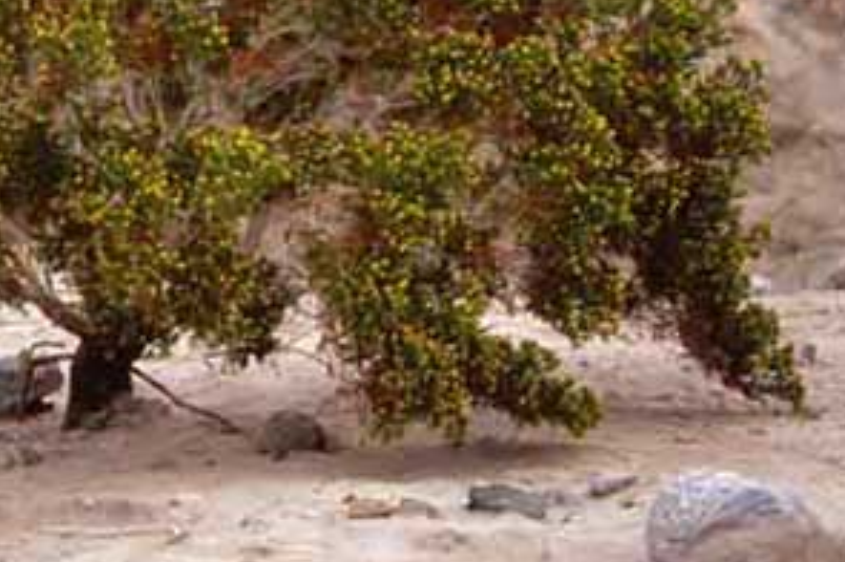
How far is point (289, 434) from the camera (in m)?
11.96
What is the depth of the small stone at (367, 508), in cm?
1005.5
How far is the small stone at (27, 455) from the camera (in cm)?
1219.5
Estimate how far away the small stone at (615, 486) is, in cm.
1034.4
